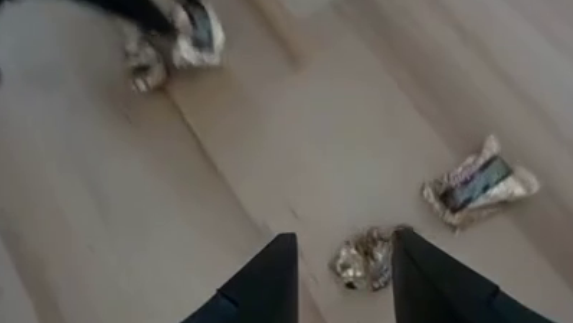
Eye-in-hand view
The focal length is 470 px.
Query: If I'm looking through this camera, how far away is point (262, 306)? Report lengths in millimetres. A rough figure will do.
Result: 69 mm
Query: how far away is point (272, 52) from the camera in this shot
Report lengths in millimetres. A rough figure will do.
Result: 293 mm
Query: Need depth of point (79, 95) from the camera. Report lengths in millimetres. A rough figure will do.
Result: 309 mm
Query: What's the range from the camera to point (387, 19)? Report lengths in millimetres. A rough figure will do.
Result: 285 mm
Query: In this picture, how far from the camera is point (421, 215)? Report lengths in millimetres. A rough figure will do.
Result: 251 mm
